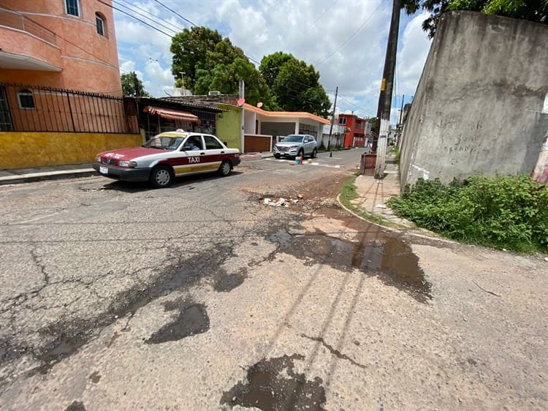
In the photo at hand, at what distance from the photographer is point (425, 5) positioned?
39.2 feet

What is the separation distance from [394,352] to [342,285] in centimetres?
94

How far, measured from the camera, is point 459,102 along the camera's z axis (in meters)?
5.50

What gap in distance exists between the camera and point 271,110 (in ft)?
97.9

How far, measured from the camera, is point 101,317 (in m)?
2.25

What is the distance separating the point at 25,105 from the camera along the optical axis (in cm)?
1095

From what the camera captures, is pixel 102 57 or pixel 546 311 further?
pixel 102 57

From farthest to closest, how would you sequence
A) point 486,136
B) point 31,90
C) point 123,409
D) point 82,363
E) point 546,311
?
1. point 31,90
2. point 486,136
3. point 546,311
4. point 82,363
5. point 123,409

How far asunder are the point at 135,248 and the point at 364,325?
122 inches

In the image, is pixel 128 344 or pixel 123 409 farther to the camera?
pixel 128 344

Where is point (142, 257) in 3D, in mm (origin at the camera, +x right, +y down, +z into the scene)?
(-1754, 685, 3309)

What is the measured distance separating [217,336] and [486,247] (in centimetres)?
460

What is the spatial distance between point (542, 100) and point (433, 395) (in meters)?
6.65

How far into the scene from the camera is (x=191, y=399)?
1601mm

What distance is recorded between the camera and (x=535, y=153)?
5.37 meters

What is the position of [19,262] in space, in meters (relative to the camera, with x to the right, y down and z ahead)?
(-3.11, 0.69, 3.04)

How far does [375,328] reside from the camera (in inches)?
89.5

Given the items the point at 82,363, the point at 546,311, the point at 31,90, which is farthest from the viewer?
the point at 31,90

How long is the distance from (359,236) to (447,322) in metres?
2.12

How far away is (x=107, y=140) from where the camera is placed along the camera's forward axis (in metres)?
10.2

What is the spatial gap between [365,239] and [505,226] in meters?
2.40

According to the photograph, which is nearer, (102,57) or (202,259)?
(202,259)

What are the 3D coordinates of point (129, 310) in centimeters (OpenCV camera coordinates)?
(-137, 99, 236)
